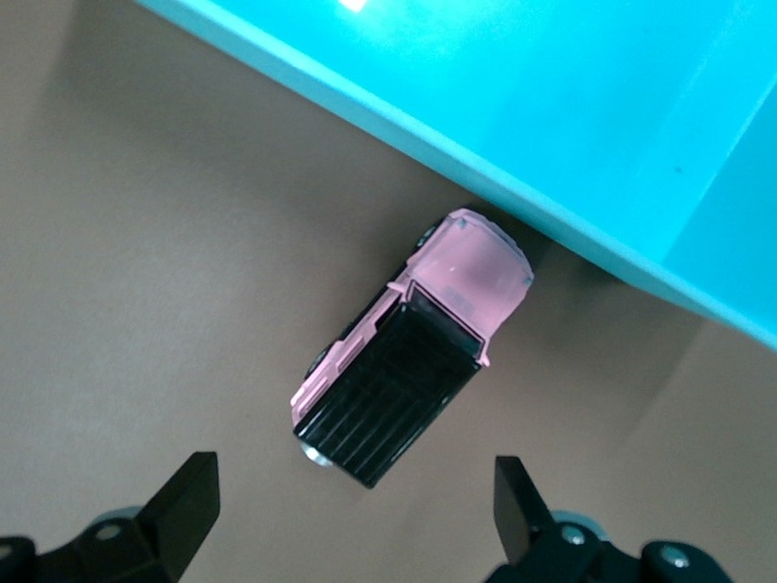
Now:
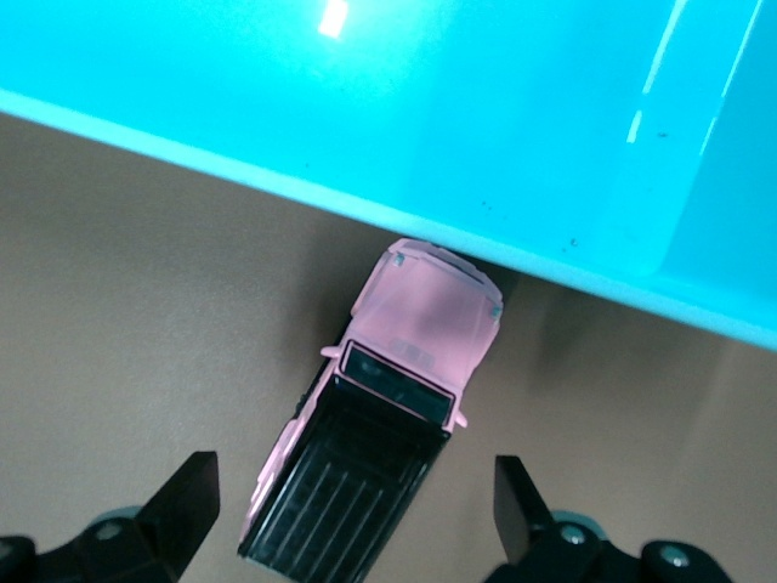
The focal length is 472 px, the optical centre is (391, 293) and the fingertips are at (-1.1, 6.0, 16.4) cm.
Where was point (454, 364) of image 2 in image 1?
[488, 316]
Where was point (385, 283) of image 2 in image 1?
[447, 241]
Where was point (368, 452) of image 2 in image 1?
[416, 368]
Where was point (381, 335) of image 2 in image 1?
[437, 282]
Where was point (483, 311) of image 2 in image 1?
[518, 279]
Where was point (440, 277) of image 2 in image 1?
[491, 245]
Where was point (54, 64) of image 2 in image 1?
out of view
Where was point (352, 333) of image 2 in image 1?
[414, 275]
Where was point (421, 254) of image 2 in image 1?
[479, 223]
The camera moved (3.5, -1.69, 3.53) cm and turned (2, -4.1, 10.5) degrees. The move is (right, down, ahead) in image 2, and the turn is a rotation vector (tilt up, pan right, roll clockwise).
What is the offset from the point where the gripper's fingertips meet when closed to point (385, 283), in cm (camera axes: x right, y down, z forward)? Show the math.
Same point in image 1: (447, 241)
Lens distortion: small
Without the rotation = (447, 241) rotated by (-2, 4.1, -10.5) degrees = (472, 245)
Disparity in x = 472 − 385 = 87 px
Pixels from centre = 472 − 391 = 81 px
Depth = (focal length × move right − pixels from centre × move ahead) ÷ disparity = (472 × 3.5 − 81 × 3.53) ÷ 87 = (1652 − 285.93) ÷ 87 = 1366.07 ÷ 87 = 15.7 cm
Right of the camera = (x − centre x) × depth ÷ focal length = (385 − 391) × 15.7 ÷ 472 = -0.2 cm
Down from the camera = (y − centre y) × depth ÷ focal length = (283 − 293) × 15.7 ÷ 472 = -0.3 cm
From the fingertips = (right, down, depth) − fingertips = (-0.2, -0.3, 15.7) − (-1.1, 6.0, 16.4) = (0.9, -6.3, -0.7) cm
If I closed now, would that point be between the fingertips? no
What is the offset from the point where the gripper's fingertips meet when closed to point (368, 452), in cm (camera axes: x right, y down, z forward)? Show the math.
Same point in image 1: (416, 368)
Lens distortion: small
Without the rotation = (416, 368) rotated by (-2, 4.1, -10.5) degrees = (465, 377)
Disparity in x = 465 − 368 = 97 px
Pixels from centre = 465 − 391 = 74 px
Depth = (focal length × move right − pixels from centre × move ahead) ÷ disparity = (472 × 3.5 − 74 × 3.53) ÷ 97 = (1652 − 261.22) ÷ 97 = 1390.78 ÷ 97 = 14.3 cm
Right of the camera = (x − centre x) × depth ÷ focal length = (368 − 391) × 14.3 ÷ 472 = -0.7 cm
Down from the camera = (y − centre y) × depth ÷ focal length = (452 − 293) × 14.3 ÷ 472 = 4.8 cm
From the fingertips = (right, down, depth) − fingertips = (-0.7, 4.8, 14.3) − (-1.1, 6.0, 16.4) = (0.4, -1.2, -2.1) cm
If I closed now, would that point be between the fingertips? maybe
